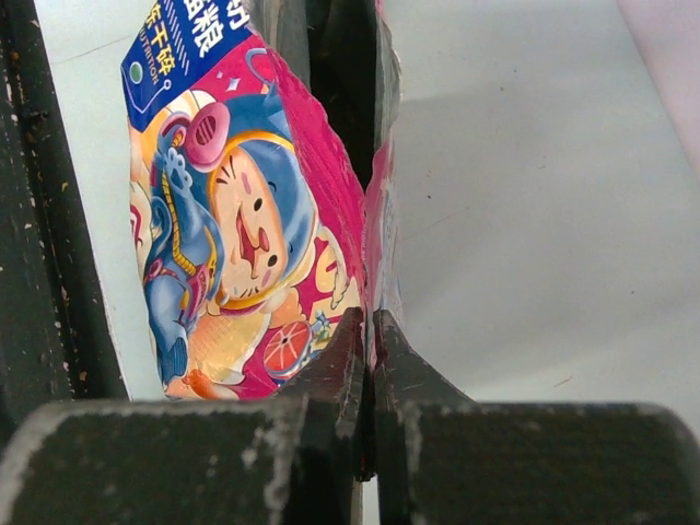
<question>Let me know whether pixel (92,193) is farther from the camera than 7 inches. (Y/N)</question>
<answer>Y.</answer>
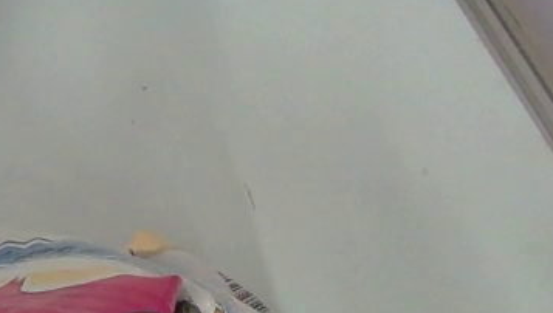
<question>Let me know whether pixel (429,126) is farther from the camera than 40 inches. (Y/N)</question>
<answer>N.</answer>
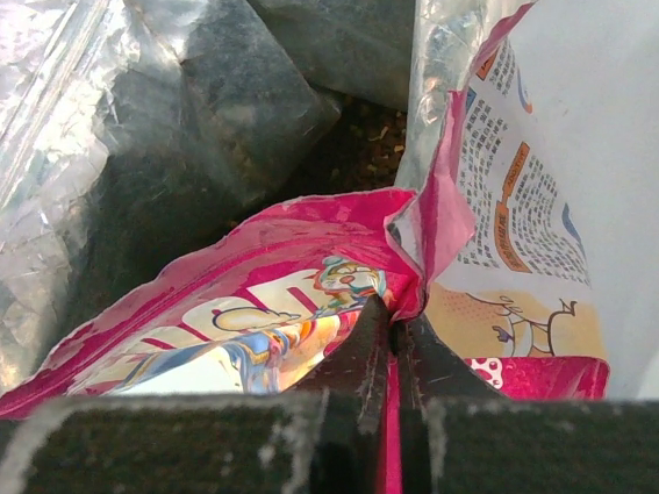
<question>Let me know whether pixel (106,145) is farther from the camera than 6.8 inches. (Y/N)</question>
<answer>Y.</answer>
